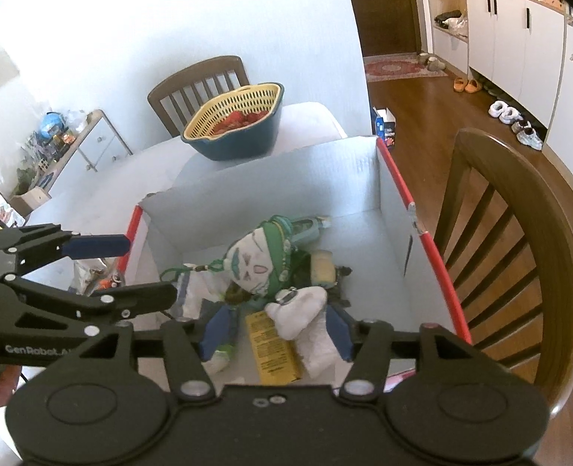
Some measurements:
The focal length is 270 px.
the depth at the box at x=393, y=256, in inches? About 11.6 in from the camera.
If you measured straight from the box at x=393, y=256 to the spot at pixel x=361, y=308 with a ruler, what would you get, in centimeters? Roughly 7.1 cm in a straight line.
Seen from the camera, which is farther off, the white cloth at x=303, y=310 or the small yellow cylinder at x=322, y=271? That's the small yellow cylinder.
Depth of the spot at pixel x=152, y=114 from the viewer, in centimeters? It's roughly 120.9 cm from the lens.
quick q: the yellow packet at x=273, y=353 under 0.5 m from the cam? yep
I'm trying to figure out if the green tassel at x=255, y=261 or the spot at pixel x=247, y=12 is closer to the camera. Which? Pretty sure it's the green tassel at x=255, y=261.
